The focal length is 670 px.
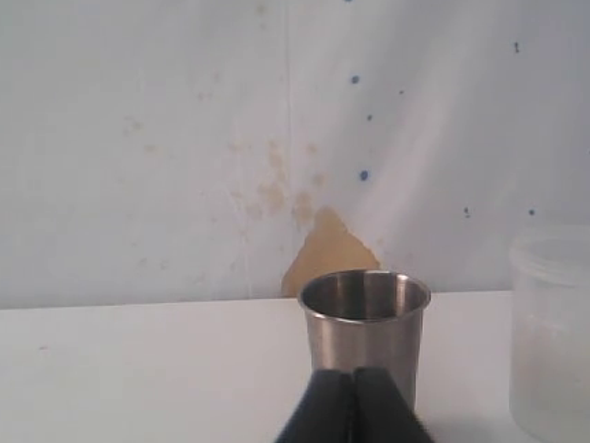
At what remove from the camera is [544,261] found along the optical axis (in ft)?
1.459

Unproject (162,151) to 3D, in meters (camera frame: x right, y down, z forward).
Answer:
(-0.135, -0.072, 0.705)

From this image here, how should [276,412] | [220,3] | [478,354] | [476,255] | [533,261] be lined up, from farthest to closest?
[476,255]
[220,3]
[478,354]
[276,412]
[533,261]

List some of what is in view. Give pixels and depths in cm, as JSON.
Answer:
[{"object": "wall", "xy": [110, 106], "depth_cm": 69.3}]

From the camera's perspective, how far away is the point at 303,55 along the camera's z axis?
67.2cm

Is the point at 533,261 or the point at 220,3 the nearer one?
the point at 533,261

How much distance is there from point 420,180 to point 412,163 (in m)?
0.020

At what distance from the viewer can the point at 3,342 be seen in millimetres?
661

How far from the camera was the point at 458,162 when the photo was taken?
699 millimetres

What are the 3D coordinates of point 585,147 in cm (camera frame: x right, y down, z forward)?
(30.2, -7.7, 69.0)

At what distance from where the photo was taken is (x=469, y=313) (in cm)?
68.4

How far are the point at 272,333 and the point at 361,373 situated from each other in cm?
55.4

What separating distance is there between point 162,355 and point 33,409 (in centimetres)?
11.7

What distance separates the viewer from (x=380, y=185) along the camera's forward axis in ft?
2.325

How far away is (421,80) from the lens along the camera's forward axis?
2.215 feet

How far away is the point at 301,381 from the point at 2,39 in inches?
17.16

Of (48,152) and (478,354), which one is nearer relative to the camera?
(478,354)

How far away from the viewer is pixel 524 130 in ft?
2.254
